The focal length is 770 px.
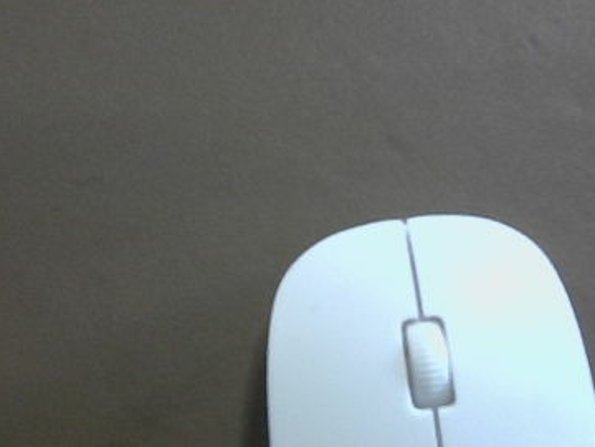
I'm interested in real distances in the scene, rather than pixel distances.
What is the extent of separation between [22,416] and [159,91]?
0.223 ft

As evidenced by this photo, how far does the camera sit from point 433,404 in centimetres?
12.4

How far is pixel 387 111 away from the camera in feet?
0.506

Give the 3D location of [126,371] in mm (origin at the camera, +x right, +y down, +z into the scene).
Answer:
(-33, 28, 152)

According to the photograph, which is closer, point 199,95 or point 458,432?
point 458,432

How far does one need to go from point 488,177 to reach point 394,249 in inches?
1.18

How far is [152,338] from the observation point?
152 millimetres

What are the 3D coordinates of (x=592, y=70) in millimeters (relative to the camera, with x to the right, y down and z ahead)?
(60, -31, 152)

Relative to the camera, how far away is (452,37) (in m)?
0.155

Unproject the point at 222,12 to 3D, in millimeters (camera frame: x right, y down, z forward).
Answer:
(-15, -43, 160)

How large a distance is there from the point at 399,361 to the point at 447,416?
0.46 inches

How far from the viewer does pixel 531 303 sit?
5.07 inches

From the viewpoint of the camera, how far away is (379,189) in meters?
0.152

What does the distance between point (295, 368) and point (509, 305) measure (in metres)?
0.038

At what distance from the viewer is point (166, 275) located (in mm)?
154

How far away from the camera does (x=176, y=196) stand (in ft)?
0.510

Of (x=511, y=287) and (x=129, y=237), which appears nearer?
(x=511, y=287)

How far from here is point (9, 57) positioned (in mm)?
162

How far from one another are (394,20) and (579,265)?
6.2 cm

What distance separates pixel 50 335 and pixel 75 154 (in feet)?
0.117
